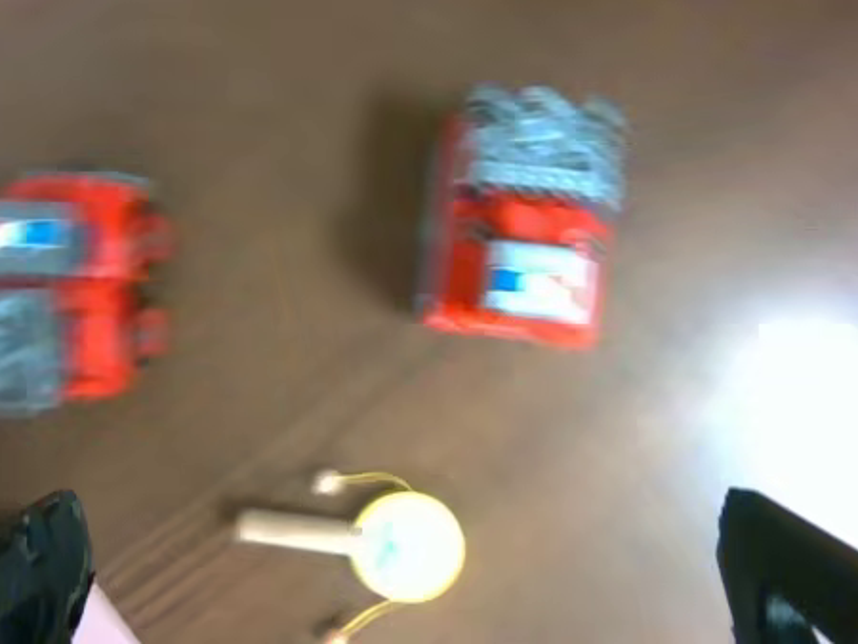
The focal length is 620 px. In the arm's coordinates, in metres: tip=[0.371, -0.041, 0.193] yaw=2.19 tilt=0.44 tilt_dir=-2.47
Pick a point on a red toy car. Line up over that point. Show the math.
Red toy car: pixel (42, 326)
Spot straight below the gripper: (399, 376)
Error right in the image: about -0.132 m
Error up in the image: about 0.025 m
Image right, in the arm's axes = (cos(yaw), sin(yaw)) = (cos(2.19), sin(2.19)) = (-0.580, 0.814)
Image up, in the arm's axes = (-sin(yaw), cos(yaw)) = (-0.814, -0.580)
Move = error right * image right + error up * image up = -0.132 * (-0.580, 0.814) + 0.025 * (-0.814, -0.580) = (0.056, -0.122) m
Target = tip + move = (0.371, -0.041) + (0.056, -0.122) = (0.427, -0.163) m
Distance to move = sqrt(0.056^2 + (-0.122)^2) = 0.134 m
Already lined up (within 0.02 m)? 0.134 >= 0.02, so no
